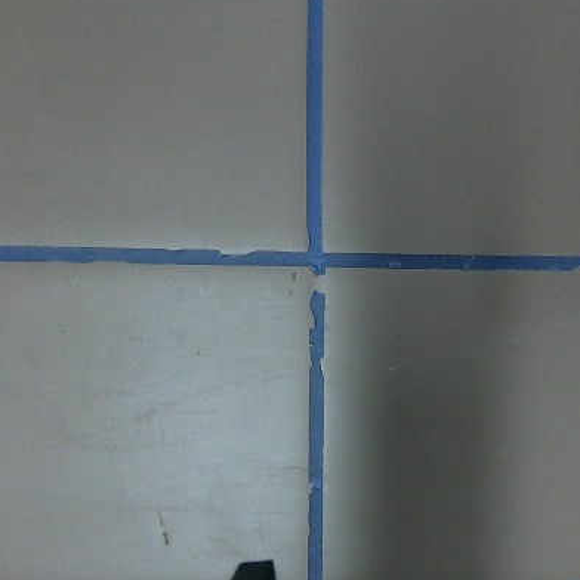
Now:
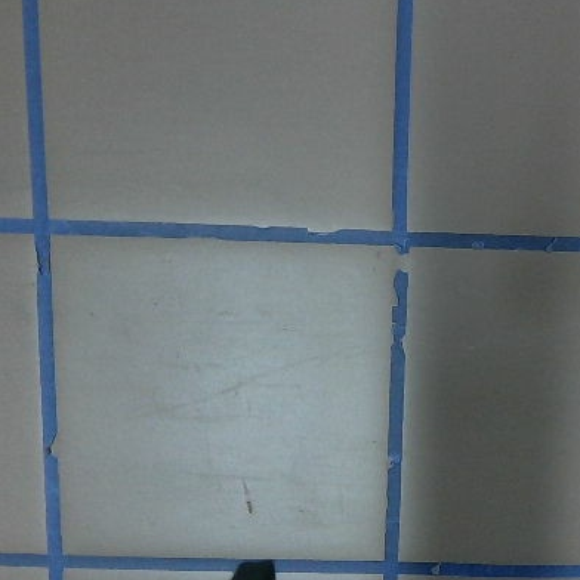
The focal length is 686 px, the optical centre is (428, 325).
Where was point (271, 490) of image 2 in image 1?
[188, 520]
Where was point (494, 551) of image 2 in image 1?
[421, 575]
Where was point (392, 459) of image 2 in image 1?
[313, 484]
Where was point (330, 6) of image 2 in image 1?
[239, 28]
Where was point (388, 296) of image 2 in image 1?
[305, 318]
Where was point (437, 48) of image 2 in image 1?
[348, 69]
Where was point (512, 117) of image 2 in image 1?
[425, 138]
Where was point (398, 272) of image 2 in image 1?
[314, 294]
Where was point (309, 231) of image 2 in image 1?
[222, 253]
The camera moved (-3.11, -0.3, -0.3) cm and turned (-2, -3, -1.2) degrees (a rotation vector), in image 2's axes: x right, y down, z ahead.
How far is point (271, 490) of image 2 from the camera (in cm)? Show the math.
Match in image 1: (188, 520)
Lens distortion: small
Corrected for the turn = (188, 520) rotated by (2, 3, 1.2) degrees = (226, 487)
Shift in x = 226 - 271 = -45 px
Pixels from centre = 226 - 428 = -202 px
Depth = (focal length × move right - pixels from centre × move ahead) / shift = (686 × (-3.11) - (-202) × (-0.3)) / (-45) = (-2133.46 - 60.6) / (-45) = -2194.06 / (-45) = 48.8 cm
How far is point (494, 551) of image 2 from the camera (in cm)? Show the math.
Match in image 1: (421, 575)
Lens distortion: small
Corrected for the turn = (421, 575) rotated by (2, 3, 1.2) degrees = (452, 549)
Shift in x = 452 - 494 = -42 px
Pixels from centre = 452 - 428 = 24 px
Depth = (focal length × move right - pixels from centre × move ahead) / shift = (686 × (-3.11) - 24 × (-0.3)) / (-42) = (-2133.46 - (-7.2)) / (-42) = -2126.26 / (-42) = 50.6 cm
